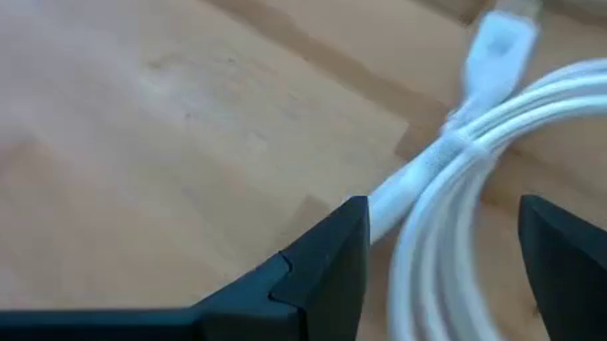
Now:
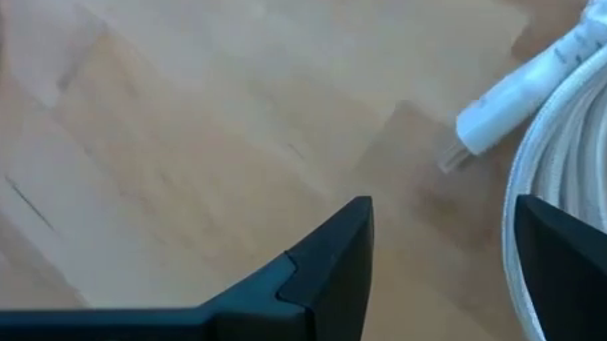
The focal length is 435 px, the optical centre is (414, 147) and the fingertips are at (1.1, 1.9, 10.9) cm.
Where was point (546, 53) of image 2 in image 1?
[417, 160]
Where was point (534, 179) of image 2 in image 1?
[414, 259]
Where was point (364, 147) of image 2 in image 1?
[275, 238]
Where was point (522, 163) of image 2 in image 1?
[403, 249]
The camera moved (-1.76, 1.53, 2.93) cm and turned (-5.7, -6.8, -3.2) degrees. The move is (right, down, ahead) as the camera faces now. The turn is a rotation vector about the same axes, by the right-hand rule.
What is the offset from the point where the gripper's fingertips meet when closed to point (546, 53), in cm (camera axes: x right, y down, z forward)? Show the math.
In image 1: (417, 160)
Lens distortion: small
Without the rotation = (417, 160) rotated by (5.7, 6.8, 3.2) degrees = (469, 118)
Parallax in x = 469 − 546 = -77 px
Pixels from centre = 469 − 414 = 55 px
Depth = (focal length × move right − pixels from centre × move ahead) ÷ parallax = (435 × (-1.76) − 55 × 2.93) ÷ (-77) = (-765.6 − 161.15) ÷ (-77) = -926.75 ÷ (-77) = 12.0 cm
Right of the camera = (x − centre x) × depth ÷ focal length = (546 − 414) × 12.0 ÷ 435 = 3.6 cm
Down from the camera = (y − centre y) × depth ÷ focal length = (53 − 147) × 12.0 ÷ 435 = -2.6 cm
Offset = (right, down, depth) − fingertips = (3.6, -2.6, 12.0) − (1.1, 1.9, 10.9) = (2.5, -4.5, 1.1) cm
Would closing now pinch that exact spot? no
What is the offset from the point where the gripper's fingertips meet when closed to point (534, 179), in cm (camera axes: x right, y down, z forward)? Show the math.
In image 1: (414, 259)
Lens distortion: small
Without the rotation = (414, 259) rotated by (5.7, 6.8, 3.2) degrees = (460, 216)
Parallax in x = 460 − 534 = -74 px
Pixels from centre = 460 − 414 = 46 px
Depth = (focal length × move right − pixels from centre × move ahead) ÷ parallax = (435 × (-1.76) − 46 × 2.93) ÷ (-74) = (-765.6 − 134.78) ÷ (-74) = -900.38 ÷ (-74) = 12.2 cm
Right of the camera = (x − centre x) × depth ÷ focal length = (534 − 414) × 12.2 ÷ 435 = 3.4 cm
Down from the camera = (y − centre y) × depth ÷ focal length = (179 − 147) × 12.2 ÷ 435 = 0.9 cm
Offset = (right, down, depth) − fingertips = (3.4, 0.9, 12.2) − (1.1, 1.9, 10.9) = (2.3, -1.0, 1.3) cm
Would closing now pinch that exact spot? no
